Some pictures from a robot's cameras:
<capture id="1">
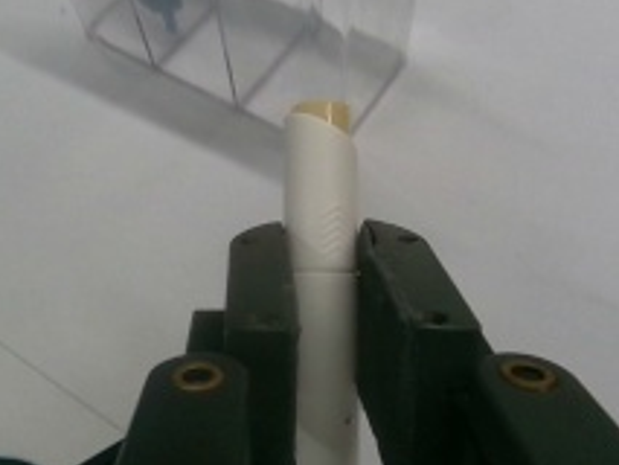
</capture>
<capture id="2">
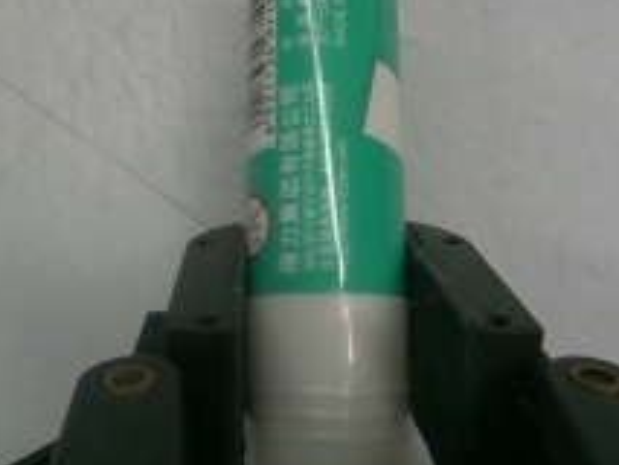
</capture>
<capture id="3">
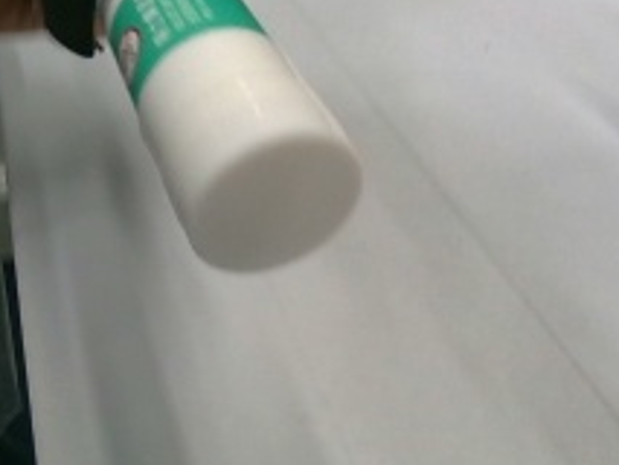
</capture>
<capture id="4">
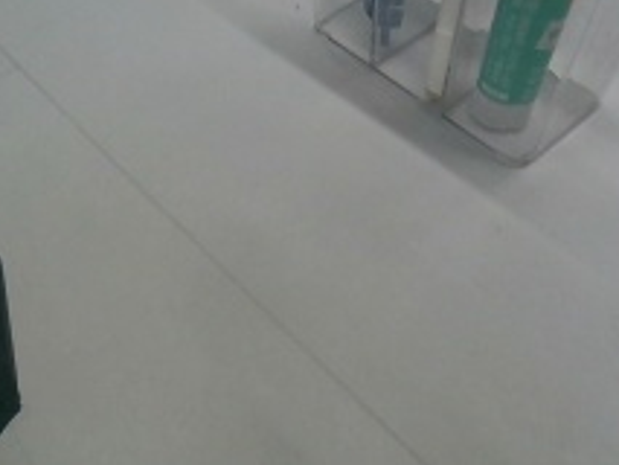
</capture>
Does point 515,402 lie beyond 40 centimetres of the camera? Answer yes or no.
no

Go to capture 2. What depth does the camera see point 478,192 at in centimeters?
13.2 centimetres or so.

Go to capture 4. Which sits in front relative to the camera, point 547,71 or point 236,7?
Point 547,71, it seems.

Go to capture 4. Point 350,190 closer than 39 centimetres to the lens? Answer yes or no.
yes

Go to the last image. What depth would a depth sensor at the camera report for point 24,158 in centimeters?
About 27.2 centimetres from the camera.

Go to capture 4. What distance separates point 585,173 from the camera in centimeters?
Looks like 26.2 centimetres.

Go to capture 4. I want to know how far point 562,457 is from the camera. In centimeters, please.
That's 19.8 centimetres.

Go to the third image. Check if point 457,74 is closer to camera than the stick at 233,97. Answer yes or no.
no

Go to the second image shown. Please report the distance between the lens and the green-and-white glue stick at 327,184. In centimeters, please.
Approximately 8.6 centimetres.

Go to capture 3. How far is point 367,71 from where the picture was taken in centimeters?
Close to 36.7 centimetres.

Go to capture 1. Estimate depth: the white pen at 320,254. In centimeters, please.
9.7 centimetres.

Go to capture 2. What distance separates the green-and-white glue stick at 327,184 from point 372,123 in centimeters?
Somewhere around 1.1 centimetres.

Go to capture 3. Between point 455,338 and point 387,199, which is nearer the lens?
Looks like point 455,338.

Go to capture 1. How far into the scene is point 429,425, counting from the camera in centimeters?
It's roughly 7.6 centimetres from the lens.

